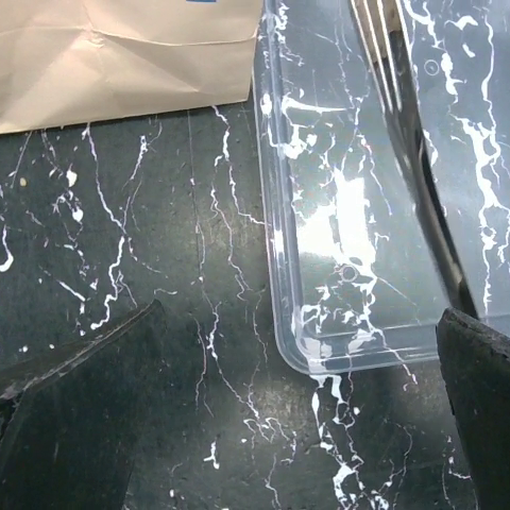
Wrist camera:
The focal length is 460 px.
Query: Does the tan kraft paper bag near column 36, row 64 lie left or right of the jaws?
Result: left
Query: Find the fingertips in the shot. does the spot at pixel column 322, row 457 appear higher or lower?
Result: lower
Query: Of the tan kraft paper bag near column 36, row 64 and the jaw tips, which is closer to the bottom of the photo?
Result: the jaw tips
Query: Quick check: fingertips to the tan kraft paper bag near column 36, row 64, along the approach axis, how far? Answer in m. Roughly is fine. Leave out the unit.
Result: 0.13
